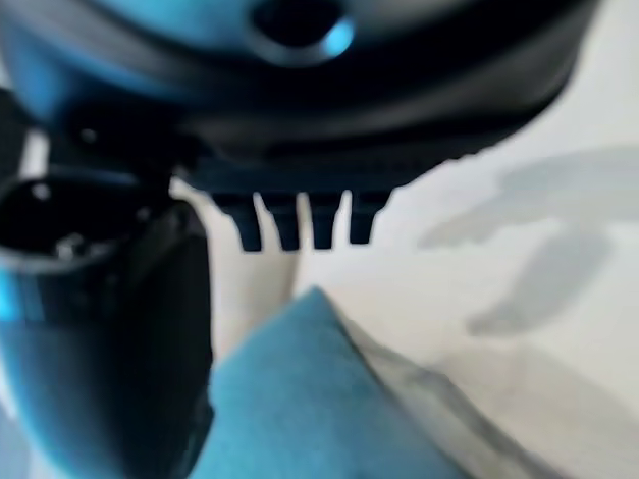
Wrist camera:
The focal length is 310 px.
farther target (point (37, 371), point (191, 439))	point (191, 439)
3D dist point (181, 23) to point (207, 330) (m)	0.075
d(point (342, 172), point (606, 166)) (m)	0.220
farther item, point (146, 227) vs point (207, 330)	point (207, 330)
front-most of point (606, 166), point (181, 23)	point (181, 23)
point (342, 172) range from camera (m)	0.075
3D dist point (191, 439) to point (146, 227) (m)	0.068
